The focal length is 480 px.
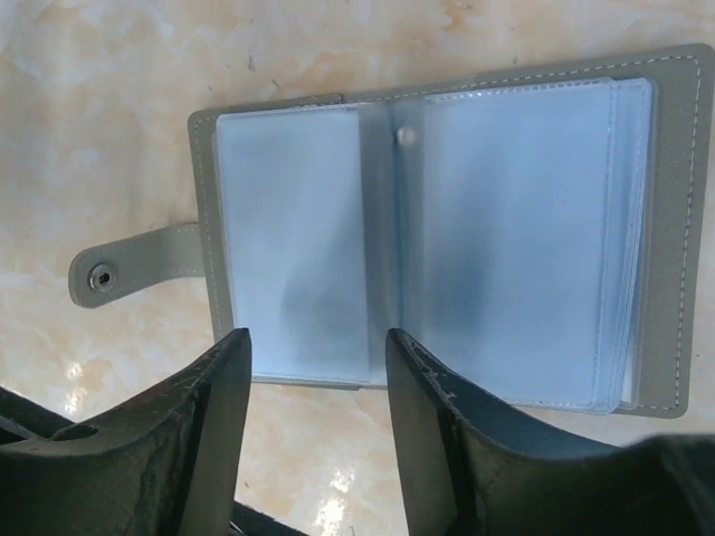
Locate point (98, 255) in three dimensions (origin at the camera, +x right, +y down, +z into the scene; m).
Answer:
(-0.087, -0.004, 0.157)

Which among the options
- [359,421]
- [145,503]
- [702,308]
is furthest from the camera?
[359,421]

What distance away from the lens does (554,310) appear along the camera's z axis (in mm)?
148

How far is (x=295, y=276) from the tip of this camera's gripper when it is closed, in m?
0.029

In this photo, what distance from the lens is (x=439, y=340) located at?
0.520 feet

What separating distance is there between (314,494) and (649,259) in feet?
0.495

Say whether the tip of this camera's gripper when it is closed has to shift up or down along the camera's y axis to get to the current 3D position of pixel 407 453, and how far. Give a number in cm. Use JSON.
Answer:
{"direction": "down", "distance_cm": 2.2}

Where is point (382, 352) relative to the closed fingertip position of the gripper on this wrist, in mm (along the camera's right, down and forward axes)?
(21, 7, 17)

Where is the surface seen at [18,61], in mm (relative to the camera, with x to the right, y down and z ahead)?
(-141, -86, 192)

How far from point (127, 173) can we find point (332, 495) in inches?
6.10

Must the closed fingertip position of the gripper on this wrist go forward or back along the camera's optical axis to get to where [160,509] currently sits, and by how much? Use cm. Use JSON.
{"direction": "back", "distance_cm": 8.3}

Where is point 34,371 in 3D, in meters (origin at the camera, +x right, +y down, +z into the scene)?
(-0.158, 0.051, 0.225)

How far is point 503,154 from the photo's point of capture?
5.63 inches

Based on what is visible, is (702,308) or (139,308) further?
(139,308)

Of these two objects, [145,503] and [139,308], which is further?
[139,308]

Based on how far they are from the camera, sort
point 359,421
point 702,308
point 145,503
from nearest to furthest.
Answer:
point 145,503 → point 702,308 → point 359,421

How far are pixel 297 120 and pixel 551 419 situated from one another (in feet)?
0.432

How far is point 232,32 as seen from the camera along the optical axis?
6.59 inches

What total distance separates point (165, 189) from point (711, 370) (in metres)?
0.197

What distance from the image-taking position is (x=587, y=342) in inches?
5.88

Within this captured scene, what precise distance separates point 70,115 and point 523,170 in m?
0.176

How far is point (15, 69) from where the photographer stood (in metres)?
0.193

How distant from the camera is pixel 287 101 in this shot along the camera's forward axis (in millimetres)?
167

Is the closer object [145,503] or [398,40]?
[145,503]

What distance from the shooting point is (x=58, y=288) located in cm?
21.1

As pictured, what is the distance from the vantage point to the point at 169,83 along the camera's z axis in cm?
17.7

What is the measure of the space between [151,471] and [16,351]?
21.6cm
